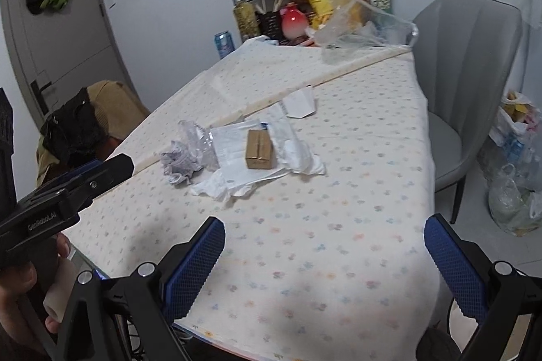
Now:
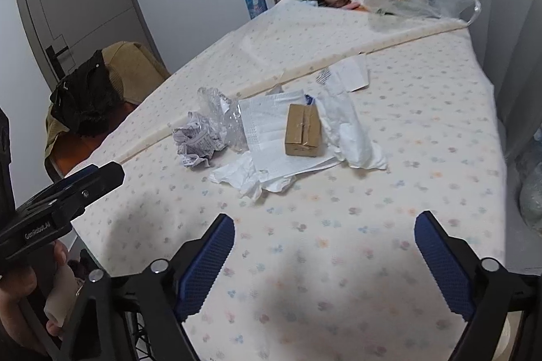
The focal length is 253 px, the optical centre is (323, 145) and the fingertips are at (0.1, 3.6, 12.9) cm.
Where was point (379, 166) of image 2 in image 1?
[318, 171]
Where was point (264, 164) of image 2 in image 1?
[231, 176]
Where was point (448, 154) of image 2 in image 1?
[376, 158]
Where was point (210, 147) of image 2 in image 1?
[190, 167]
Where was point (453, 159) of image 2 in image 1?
[380, 162]
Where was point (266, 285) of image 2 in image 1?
[235, 264]
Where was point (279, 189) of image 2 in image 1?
[243, 194]
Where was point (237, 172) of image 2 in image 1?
[212, 184]
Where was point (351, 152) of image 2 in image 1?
[292, 160]
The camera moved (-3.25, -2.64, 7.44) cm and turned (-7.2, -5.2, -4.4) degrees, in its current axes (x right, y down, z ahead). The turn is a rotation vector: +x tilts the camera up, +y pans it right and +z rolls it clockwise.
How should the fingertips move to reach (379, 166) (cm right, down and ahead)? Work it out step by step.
Match in image 1: (318, 171)
Lens distortion: small
With the camera's turn undone = (318, 171) rotated by (7.2, 5.2, 4.4) degrees = (340, 140)
Shift in x = 340 - 379 = -39 px
Pixels from centre = 340 - 323 = 17 px
Depth = (focal length * move right - pixels from centre * move ahead) / shift = (253 * (-3.25) - 17 * 7.44) / (-39) = (-822.25 - 126.48) / (-39) = -948.73 / (-39) = 24.3 cm
Right of the camera = (x - centre x) * depth / focal length = (379 - 323) * 24.3 / 253 = 5.4 cm
Down from the camera = (y - centre y) * depth / focal length = (166 - 145) * 24.3 / 253 = 2.0 cm
From the fingertips = (right, down, depth) - fingertips = (5.4, 2.0, 24.3) - (0.1, 3.6, 12.9) = (5.3, -1.6, 11.4) cm
Between the fingers? no
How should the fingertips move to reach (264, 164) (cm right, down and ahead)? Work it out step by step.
Match in image 1: (231, 176)
Lens distortion: small
With the camera's turn undone = (231, 176) rotated by (7.2, 5.2, 4.4) degrees = (256, 138)
Shift in y = 138 - 164 = -26 px
Pixels from centre = 138 - 145 = -7 px
Depth = (focal length * move down - pixels from centre * move ahead) / shift = (253 * (-2.64) - (-7) * 7.44) / (-26) = (-667.92 - (-52.08)) / (-26) = -615.84 / (-26) = 23.7 cm
Right of the camera = (x - centre x) * depth / focal length = (264 - 323) * 23.7 / 253 = -5.5 cm
Down from the camera = (y - centre y) * depth / focal length = (164 - 145) * 23.7 / 253 = 1.8 cm
From the fingertips = (right, down, depth) - fingertips = (-5.5, 1.8, 23.7) - (0.1, 3.6, 12.9) = (-5.6, -1.8, 10.8) cm
Between the fingers? no
